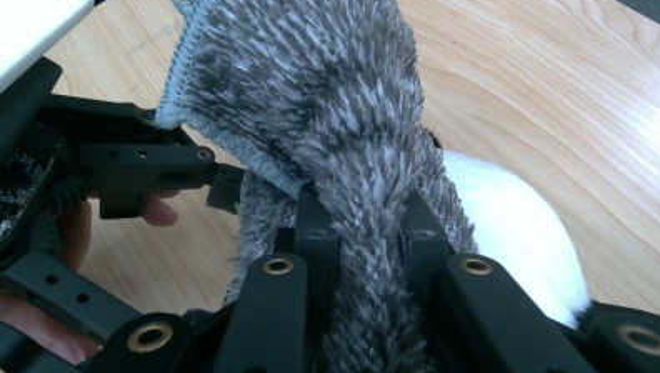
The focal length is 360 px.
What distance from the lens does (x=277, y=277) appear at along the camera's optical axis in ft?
0.224

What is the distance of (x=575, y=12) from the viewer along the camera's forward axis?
0.259 metres

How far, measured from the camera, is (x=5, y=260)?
0.336ft

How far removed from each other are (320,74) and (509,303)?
0.204 feet

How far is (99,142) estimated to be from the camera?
142 mm

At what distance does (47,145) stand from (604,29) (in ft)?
1.077

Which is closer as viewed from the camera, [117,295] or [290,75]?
[290,75]

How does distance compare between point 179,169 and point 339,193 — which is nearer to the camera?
point 339,193

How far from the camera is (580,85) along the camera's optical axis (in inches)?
9.34

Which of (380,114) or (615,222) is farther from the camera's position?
(615,222)

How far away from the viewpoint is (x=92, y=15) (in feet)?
1.011

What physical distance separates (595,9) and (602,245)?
174mm

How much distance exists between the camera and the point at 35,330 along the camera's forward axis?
4.26 inches

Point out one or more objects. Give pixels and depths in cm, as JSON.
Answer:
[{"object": "grey fuzzy cloth", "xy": [324, 97], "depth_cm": 8.8}]

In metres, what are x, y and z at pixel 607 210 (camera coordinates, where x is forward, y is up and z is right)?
(0.206, -0.014, 0.158)

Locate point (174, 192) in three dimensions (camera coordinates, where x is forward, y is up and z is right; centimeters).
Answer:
(15.9, -0.3, -6.9)

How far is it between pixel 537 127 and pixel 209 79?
0.697ft

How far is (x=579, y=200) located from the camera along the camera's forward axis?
0.688 feet
